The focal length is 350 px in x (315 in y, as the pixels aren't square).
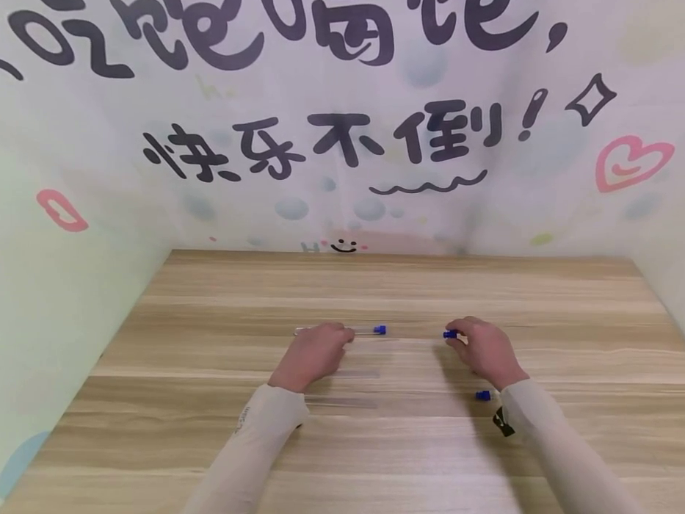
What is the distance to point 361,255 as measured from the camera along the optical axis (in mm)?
760

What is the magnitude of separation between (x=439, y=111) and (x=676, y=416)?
621 mm

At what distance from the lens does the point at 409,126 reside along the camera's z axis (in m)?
0.494

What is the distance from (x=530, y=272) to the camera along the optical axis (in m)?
0.686

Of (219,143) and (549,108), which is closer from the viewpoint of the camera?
(549,108)

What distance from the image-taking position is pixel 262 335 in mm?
647

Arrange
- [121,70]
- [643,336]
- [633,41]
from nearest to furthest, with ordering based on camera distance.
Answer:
[633,41]
[121,70]
[643,336]

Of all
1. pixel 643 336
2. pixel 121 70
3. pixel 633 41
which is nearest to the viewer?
pixel 633 41

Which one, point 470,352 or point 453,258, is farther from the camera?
point 453,258

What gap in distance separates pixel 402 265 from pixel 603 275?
0.421 meters

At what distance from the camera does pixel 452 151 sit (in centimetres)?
52.0

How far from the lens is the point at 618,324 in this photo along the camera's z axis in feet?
1.919

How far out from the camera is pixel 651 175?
1.742 ft

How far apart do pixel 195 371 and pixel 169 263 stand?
287 mm

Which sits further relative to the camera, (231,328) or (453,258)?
(453,258)

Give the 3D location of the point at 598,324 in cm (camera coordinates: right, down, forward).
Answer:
(47.0, 13.7, 58.6)

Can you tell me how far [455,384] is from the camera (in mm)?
542

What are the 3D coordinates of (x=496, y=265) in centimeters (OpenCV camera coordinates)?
(32.7, 2.0, 70.7)

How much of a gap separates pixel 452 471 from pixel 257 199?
0.565 metres

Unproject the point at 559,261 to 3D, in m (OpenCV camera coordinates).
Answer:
(0.466, 0.012, 0.697)

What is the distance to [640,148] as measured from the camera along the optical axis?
50.4 centimetres

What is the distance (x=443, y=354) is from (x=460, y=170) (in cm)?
33.9

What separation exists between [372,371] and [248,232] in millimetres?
392
